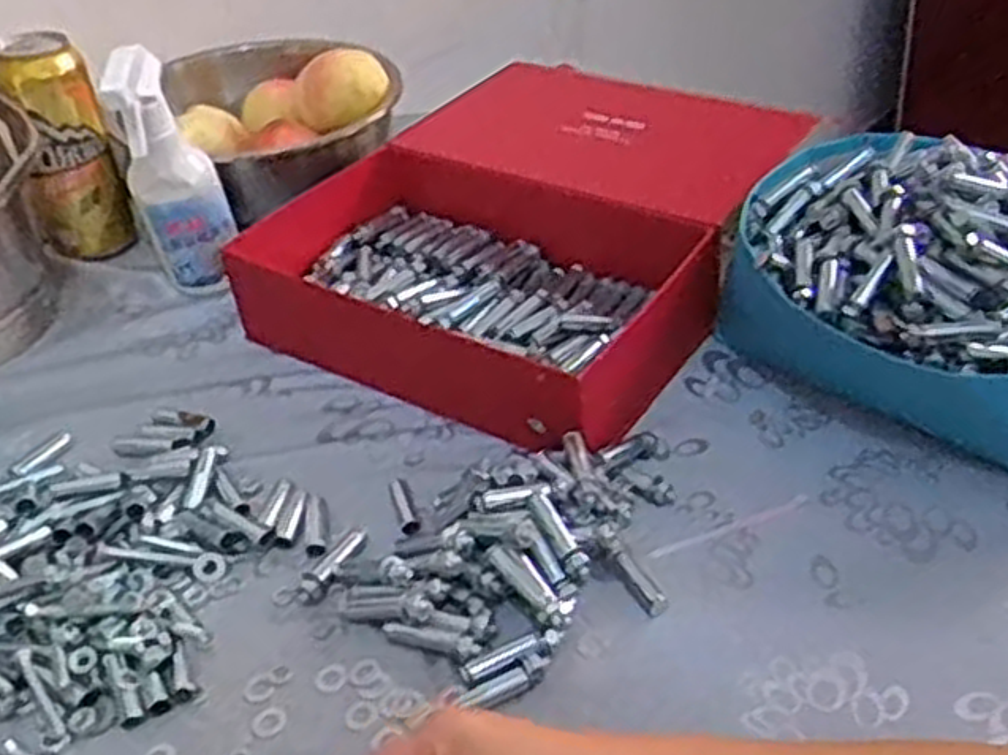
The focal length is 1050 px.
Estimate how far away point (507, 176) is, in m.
0.758
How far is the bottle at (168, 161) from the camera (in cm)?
74.9
